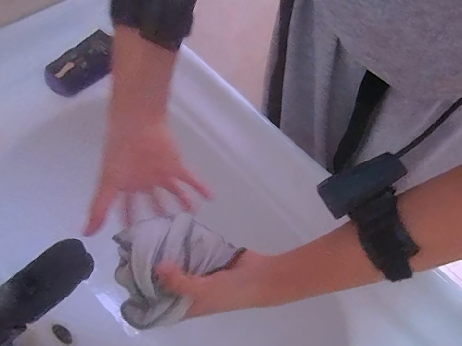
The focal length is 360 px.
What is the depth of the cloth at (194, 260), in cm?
34.3
